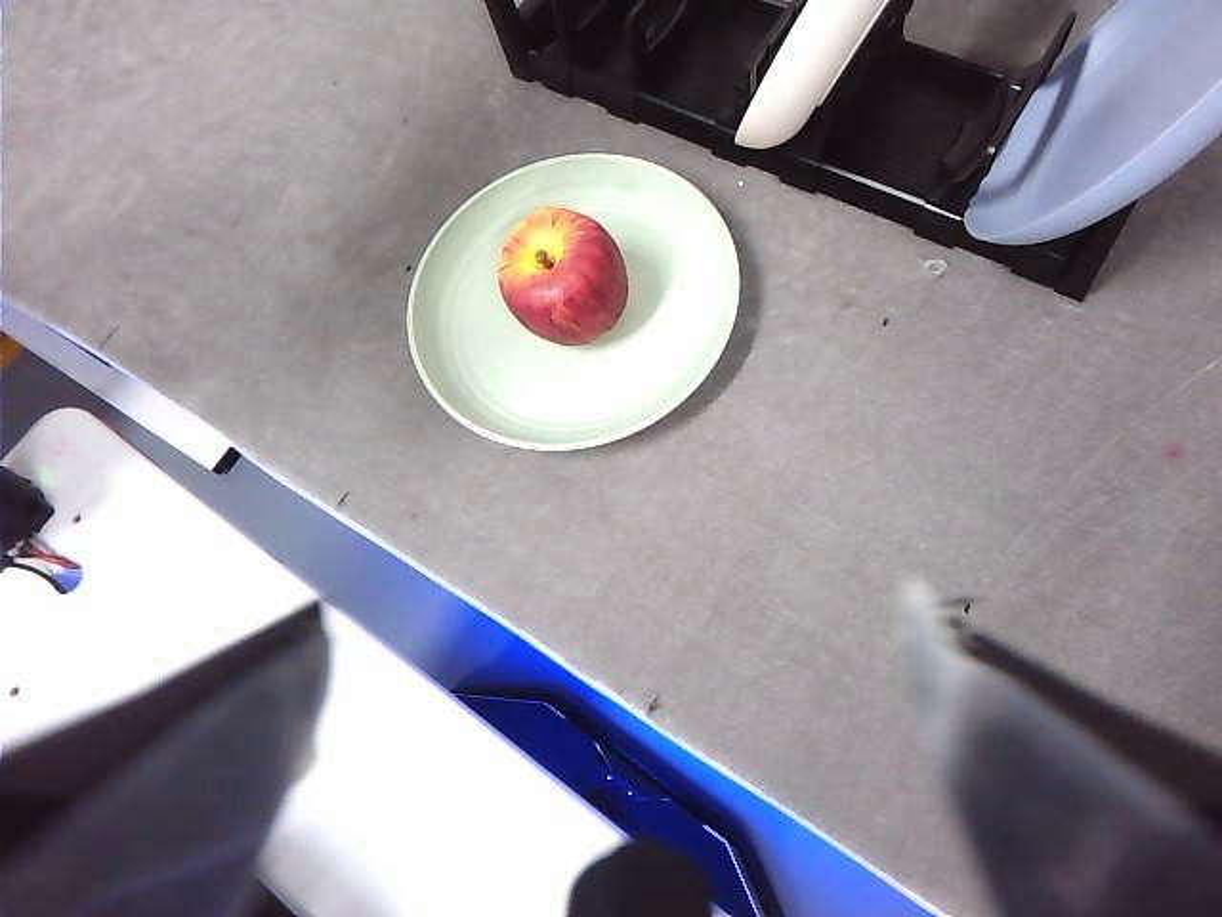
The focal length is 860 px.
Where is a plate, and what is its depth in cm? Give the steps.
Pixel: (573, 398)
Opposite edges: (423, 377), (725, 226)
Size in pixels = sqrt((725 - 423)^2 + (377 - 226)^2) = 338 px
Actual size: about 19.9 cm
Depth = focal length * actual size / size in pixels = 860 * 19.9 / 338 = 50.6 cm
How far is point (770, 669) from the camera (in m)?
0.43
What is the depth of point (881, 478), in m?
0.46
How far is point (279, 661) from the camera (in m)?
0.11
